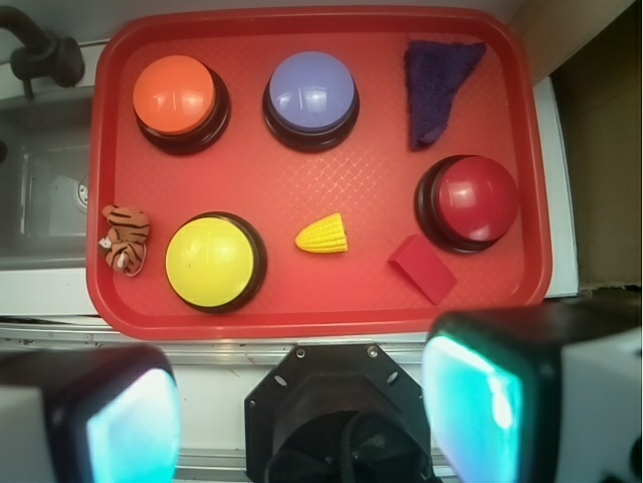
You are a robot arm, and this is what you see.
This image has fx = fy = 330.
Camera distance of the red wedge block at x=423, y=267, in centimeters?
28.4 centimeters.
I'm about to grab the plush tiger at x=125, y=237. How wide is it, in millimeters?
Best guess: 34 millimeters.
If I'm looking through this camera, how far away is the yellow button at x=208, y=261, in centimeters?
25.9 centimeters or so.
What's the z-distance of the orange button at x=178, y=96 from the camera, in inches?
Maybe 10.4 inches.
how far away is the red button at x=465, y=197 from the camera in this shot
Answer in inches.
10.5 inches or so.
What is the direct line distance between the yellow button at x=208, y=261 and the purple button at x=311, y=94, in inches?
Estimated: 6.2 inches.
